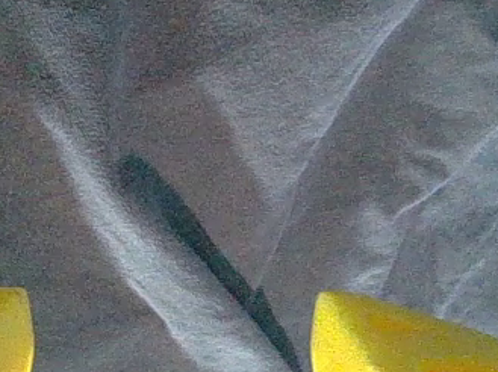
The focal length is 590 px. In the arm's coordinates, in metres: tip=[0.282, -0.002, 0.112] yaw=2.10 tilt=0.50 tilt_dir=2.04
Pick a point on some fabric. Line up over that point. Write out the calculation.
Fabric: at (188, 37)
Where the gripper would land: (5, 74)
Offset right in the picture ≈ 0.060 m
Offset up in the picture ≈ 0.001 m
Picture right, in the arm's axes = (cos(yaw), sin(yaw)) = (cos(2.10), sin(2.10)) = (-0.505, 0.863)
Picture up, in the arm's axes = (-sin(yaw), cos(yaw)) = (-0.863, -0.505)
Move = offset right × picture right + offset up × picture up = 0.060 × (-0.505, 0.863) + 0.001 × (-0.863, -0.505) = (-0.031, 0.051) m
Target = tip + move = (0.282, -0.002) + (-0.031, 0.051) = (0.251, 0.049) m
Length of the move = √((-0.031)² + 0.051²) = 0.060 m
Already lined up (within 0.02 m)? 0.060 ≥ 0.02, so no
